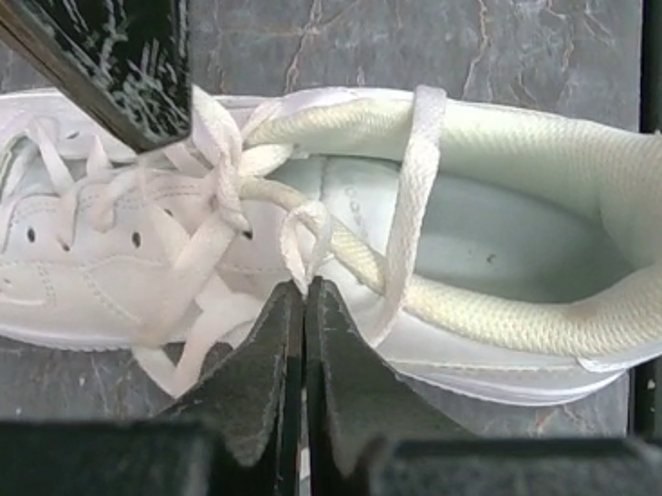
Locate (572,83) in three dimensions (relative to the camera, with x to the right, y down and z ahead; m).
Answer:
(0.098, -0.067, 0.286)

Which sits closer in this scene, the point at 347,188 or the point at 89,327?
the point at 347,188

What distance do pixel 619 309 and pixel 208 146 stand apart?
0.336 ft

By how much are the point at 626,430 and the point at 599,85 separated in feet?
0.439

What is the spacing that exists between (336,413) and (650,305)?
0.328ft

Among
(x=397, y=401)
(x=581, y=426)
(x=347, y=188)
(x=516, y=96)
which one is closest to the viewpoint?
(x=397, y=401)

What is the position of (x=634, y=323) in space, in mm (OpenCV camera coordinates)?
(67, 17, 158)

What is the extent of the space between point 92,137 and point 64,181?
0.016m

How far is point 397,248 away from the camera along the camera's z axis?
164 millimetres

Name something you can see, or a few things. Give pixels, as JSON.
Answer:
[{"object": "laces", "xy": [208, 163]}]

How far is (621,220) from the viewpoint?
0.592 ft

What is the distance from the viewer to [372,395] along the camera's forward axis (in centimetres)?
9.0

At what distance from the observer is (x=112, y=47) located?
0.122 metres

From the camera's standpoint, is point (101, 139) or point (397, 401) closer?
point (397, 401)

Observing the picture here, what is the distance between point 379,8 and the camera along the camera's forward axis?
300 millimetres

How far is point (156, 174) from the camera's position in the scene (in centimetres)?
18.0

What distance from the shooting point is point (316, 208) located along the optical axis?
0.154 metres

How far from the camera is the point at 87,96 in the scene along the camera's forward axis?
0.411 ft
